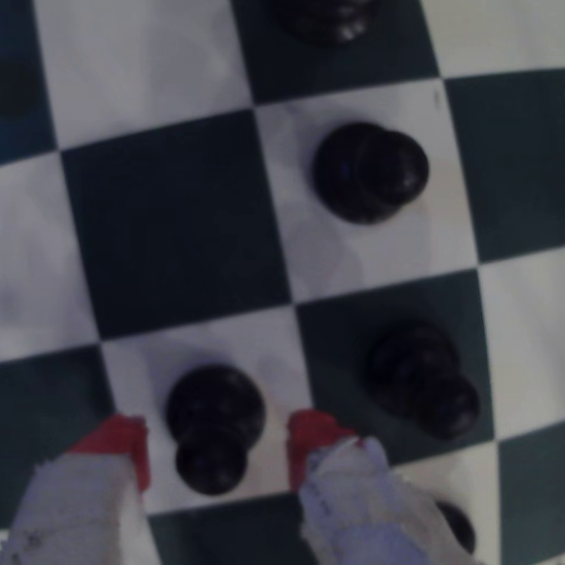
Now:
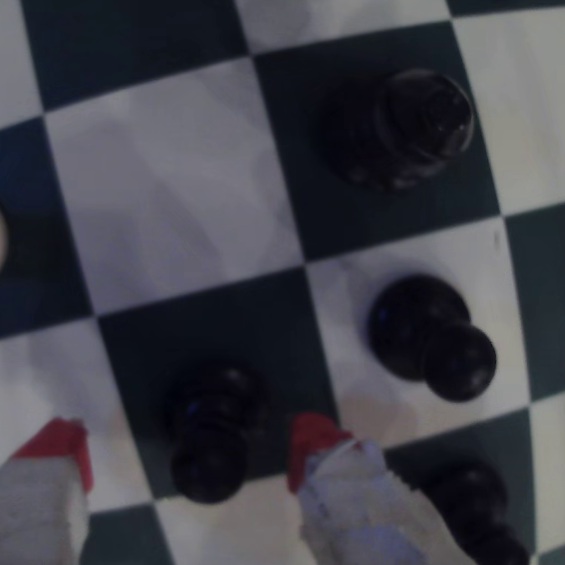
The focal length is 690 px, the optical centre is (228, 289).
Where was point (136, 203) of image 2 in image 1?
[104, 51]
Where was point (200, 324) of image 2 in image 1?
[153, 158]
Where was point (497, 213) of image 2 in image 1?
[436, 75]
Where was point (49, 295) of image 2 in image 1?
[18, 131]
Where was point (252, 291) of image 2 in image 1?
[203, 130]
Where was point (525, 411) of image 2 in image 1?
[473, 272]
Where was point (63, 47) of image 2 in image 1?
out of view
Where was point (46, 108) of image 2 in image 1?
out of view
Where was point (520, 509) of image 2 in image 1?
[473, 382]
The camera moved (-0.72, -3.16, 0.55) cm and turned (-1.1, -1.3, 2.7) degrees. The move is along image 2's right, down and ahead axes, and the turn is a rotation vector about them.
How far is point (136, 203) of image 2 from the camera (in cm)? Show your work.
In image 1: (104, 51)
Lens distortion: too large to triangulate
Depth by eye ≈ 11.4 cm
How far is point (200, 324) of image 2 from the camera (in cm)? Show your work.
In image 1: (153, 158)
Lens distortion: small
Without the rotation = (153, 158) rotated by (1.1, 1.3, -2.7) degrees = (162, 148)
Shift in y = 148 - 324 = -176 px
Pixels from centre = 148 - 289 = -141 px
Depth = (focal length * move down - pixels from centre * move ahead) / shift = (690 * (-3.16) - (-141) * 0.55) / (-176) = (-2180.4 - (-77.55)) / (-176) = -2102.85 / (-176) = 11.9 cm
